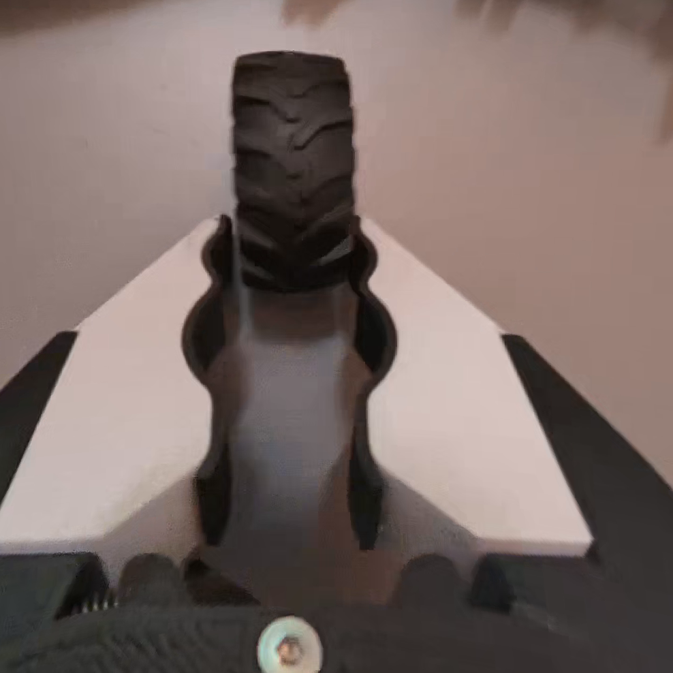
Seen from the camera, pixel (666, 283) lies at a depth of 17 cm.
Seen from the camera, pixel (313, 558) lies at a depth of 17 cm.
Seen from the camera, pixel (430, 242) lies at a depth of 16 cm.
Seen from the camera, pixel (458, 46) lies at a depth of 16 cm.
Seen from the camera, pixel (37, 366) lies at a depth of 8 cm.
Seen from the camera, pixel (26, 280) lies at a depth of 15 cm.
